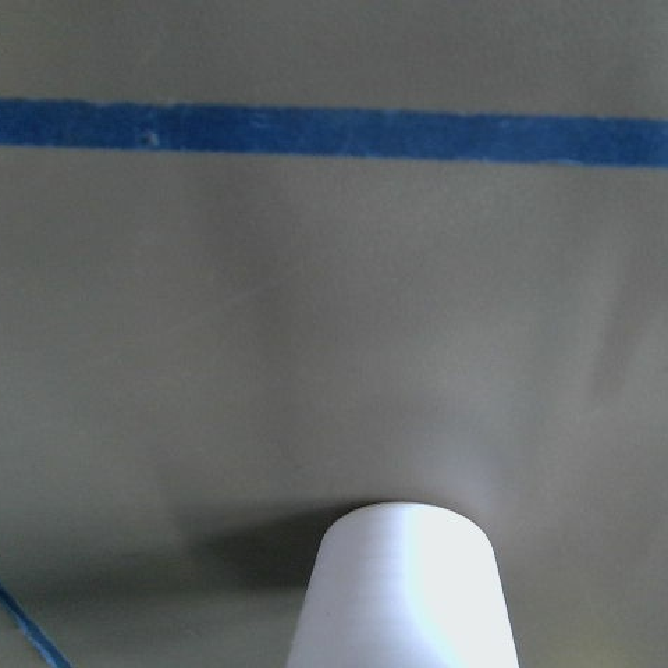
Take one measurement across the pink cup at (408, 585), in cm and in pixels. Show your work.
True span ≈ 5.9 cm
Edges: (308, 585), (501, 585)
Span in pixels = 501 - 308 = 193 px
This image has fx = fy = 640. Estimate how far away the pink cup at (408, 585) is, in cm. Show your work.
Depth = focal length · true span / span in pixels = 640 · 5.9 / 193 = 19.6 cm
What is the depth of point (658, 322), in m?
0.147
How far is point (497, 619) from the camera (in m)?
0.184
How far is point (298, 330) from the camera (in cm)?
15.5
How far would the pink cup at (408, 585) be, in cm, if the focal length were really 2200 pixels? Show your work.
Depth = focal length · true span / span in pixels = 2200 · 5.9 / 193 = 67.3 cm
